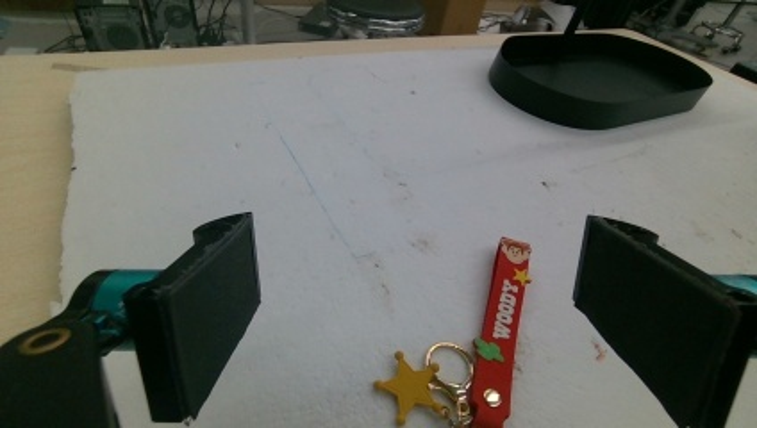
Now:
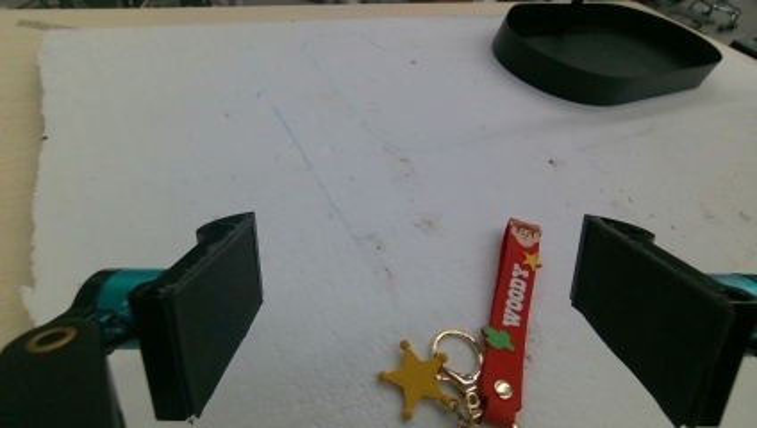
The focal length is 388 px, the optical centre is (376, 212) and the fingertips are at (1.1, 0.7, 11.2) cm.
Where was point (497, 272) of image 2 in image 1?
[489, 288]
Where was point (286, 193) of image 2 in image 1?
[290, 216]
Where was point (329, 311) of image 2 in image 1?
[329, 324]
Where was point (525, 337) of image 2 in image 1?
[515, 349]
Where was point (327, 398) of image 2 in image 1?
[326, 405]
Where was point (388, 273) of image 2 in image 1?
[385, 289]
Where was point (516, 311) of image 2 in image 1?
[506, 324]
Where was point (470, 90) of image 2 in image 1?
[466, 117]
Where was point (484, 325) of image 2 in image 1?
[476, 337]
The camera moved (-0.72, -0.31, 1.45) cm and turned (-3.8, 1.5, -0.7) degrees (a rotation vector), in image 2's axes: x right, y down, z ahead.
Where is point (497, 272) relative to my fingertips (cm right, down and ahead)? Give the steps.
Same point in image 1: (489, 288)
Lens distortion: small
Corrected for the turn = (489, 288) rotated by (3.8, -1.5, 0.7) degrees = (476, 262)
Parallax in x = 476 - 497 = -21 px
Pixels from centre = 476 - 376 = 100 px
Depth = (focal length · move right - pixels from centre · move ahead) / parallax = (388 · (-0.72) - 100 · 1.45) / (-21) = (-279.36 - 145) / (-21) = -424.36 / (-21) = 20.2 cm
Right of the camera = (x - centre x) · depth / focal length = (497 - 376) · 20.2 / 388 = 6.3 cm
Down from the camera = (y - centre y) · depth / focal length = (272 - 212) · 20.2 / 388 = 3.1 cm
From the fingertips = (right, down, depth) - fingertips = (6.3, 3.1, 20.2) - (1.1, 0.7, 11.2) = (5.2, 2.4, 9.0) cm
Would the fingertips close on that exact spot? no
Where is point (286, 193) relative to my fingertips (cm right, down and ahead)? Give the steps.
Same point in image 1: (290, 216)
Lens distortion: small
Corrected for the turn = (290, 216) rotated by (3.8, -1.5, 0.7) degrees = (279, 189)
Parallax in x = 279 - 286 = -7 px, too small to triangulate
Depth ≈ 21.6 cm
Right of the camera = (x - centre x) · depth / focal length = (286 - 376) · 21.6 / 388 = -5.0 cm
Down from the camera = (y - centre y) · depth / focal length = (193 - 212) · 21.6 / 388 = -1.1 cm
From the fingertips = (right, down, depth) - fingertips = (-5.0, -1.1, 21.6) - (1.1, 0.7, 11.2) = (-6.1, -1.8, 10.4) cm
Would the fingertips close on that exact spot? no
